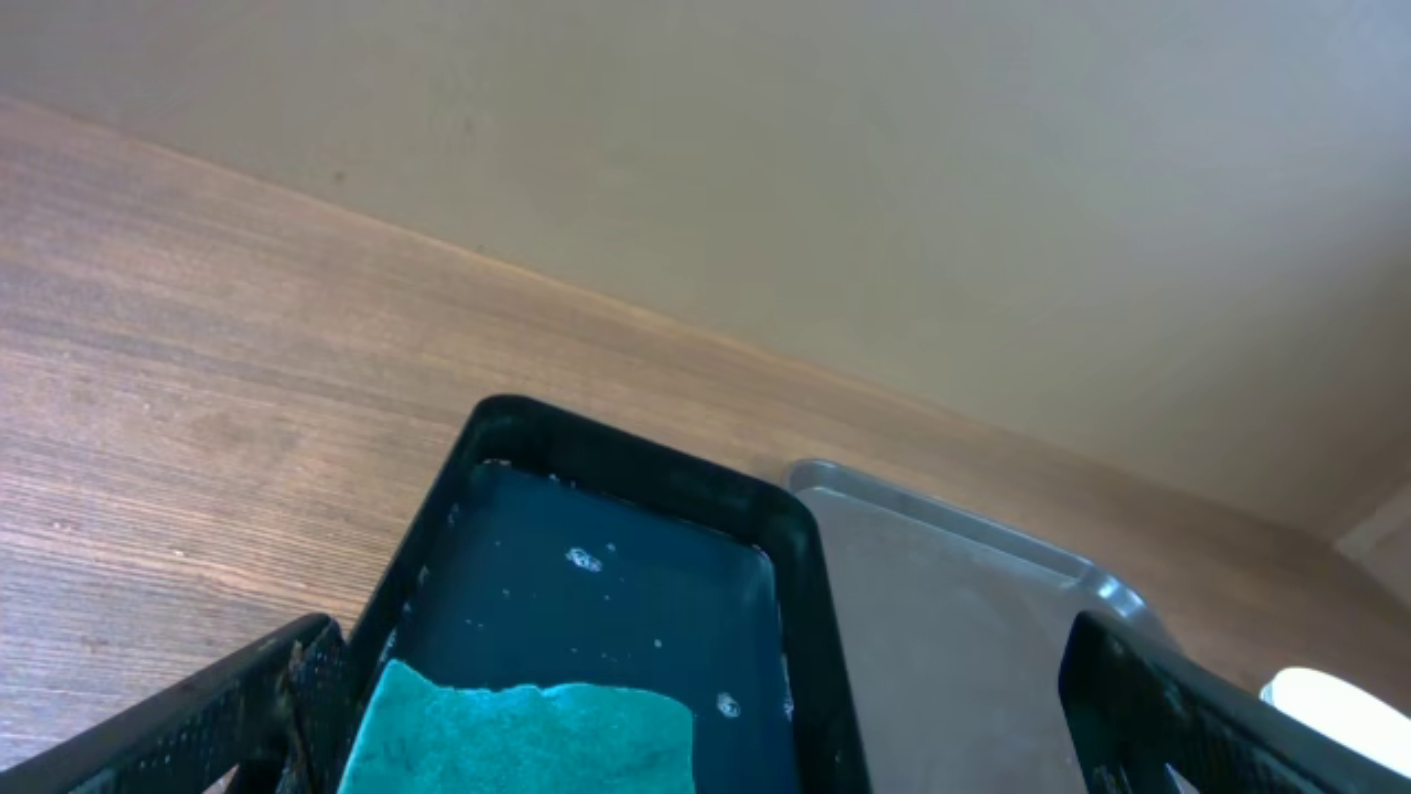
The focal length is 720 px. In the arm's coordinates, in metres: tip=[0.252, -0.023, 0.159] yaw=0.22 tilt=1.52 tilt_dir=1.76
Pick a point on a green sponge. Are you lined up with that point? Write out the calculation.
Green sponge: pixel (576, 737)
Going straight down, the gripper lands: below the image
Error right in the image: about 0.015 m
Error up in the image: about 0.083 m
Image right, in the arm's axes = (cos(yaw), sin(yaw)) = (cos(0.22), sin(0.22)) = (0.976, 0.218)
Image up, in the arm's axes = (-sin(yaw), cos(yaw)) = (-0.218, 0.976)
Move = error right * image right + error up * image up = 0.015 * (0.976, 0.218) + 0.083 * (-0.218, 0.976) = (-0.003, 0.084) m
Target = tip + move = (0.252, -0.023) + (-0.003, 0.084) = (0.249, 0.061) m
Length of the move = sqrt((-0.003)^2 + 0.084^2) = 0.084 m
Lined up (within 0.02 m)? 0.084 >= 0.02, so no
